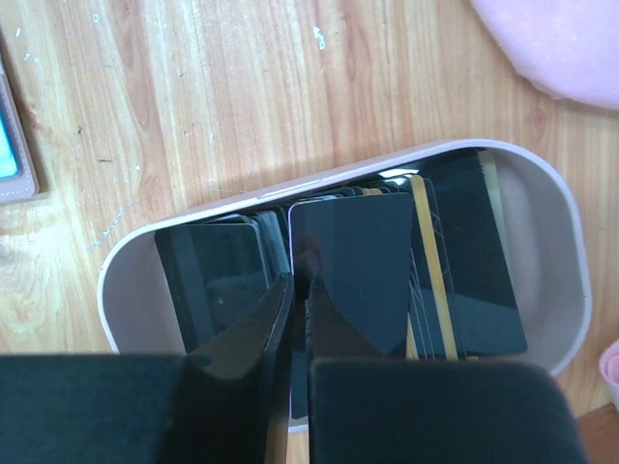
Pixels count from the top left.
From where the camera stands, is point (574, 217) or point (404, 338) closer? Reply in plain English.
Point (574, 217) is nearer the lens.
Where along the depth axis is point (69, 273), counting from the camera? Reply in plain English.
22.4 cm from the camera.
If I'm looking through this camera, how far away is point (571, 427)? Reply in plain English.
Depth: 3.0 cm.
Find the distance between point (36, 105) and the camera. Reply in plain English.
It's about 20.4 cm away.
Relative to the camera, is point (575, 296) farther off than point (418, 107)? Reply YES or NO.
NO
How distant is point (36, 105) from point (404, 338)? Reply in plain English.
My estimate is 20.5 cm.
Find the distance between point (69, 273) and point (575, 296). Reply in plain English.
Roughly 23.9 cm.
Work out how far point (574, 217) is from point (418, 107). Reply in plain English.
roughly 7.6 cm
